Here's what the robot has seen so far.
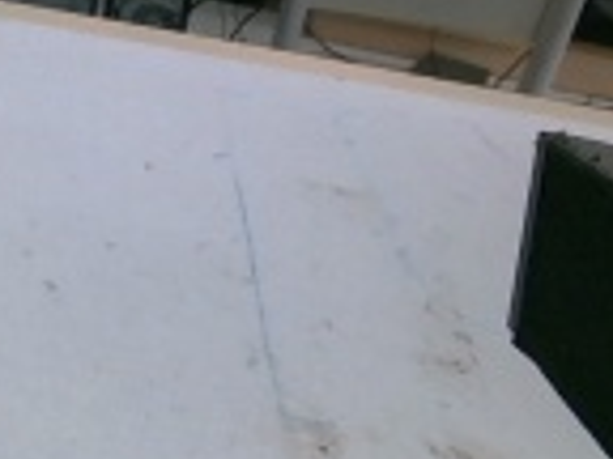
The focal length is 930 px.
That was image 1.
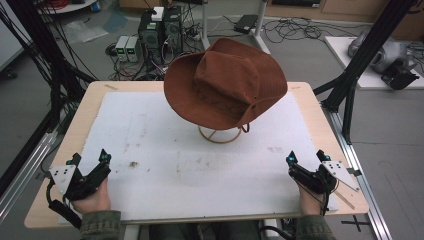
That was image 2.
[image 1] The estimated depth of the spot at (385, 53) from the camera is two thousand seven hundred seventeen millimetres.
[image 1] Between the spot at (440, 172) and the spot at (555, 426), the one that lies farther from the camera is the spot at (440, 172).
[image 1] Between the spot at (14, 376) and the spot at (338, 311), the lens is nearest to the spot at (14, 376).
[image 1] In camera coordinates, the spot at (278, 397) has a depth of two hundred forty-six millimetres.
